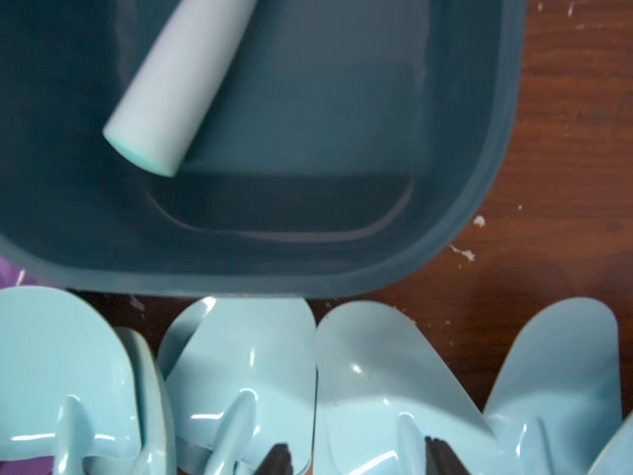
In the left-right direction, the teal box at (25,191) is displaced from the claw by 0.121 m left.
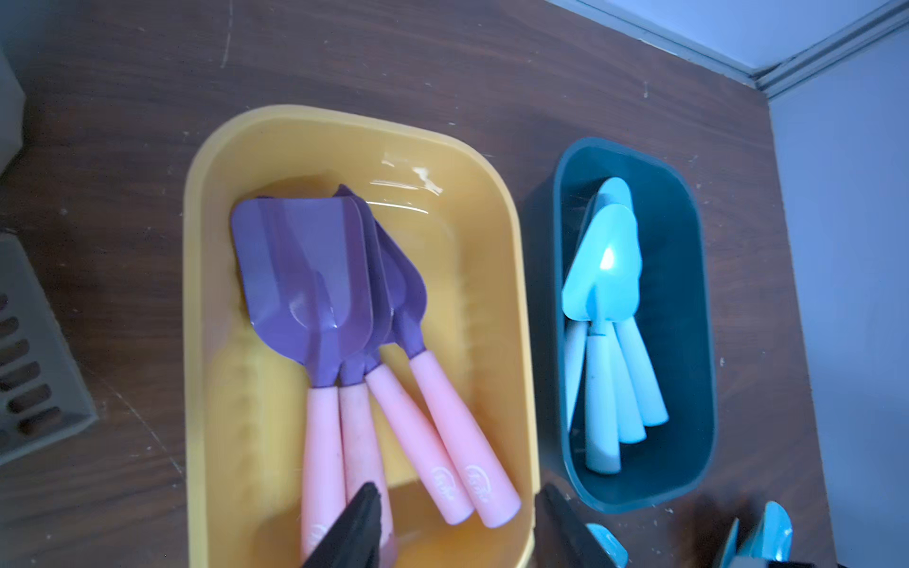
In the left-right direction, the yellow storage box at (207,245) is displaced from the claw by 0.109 m left.
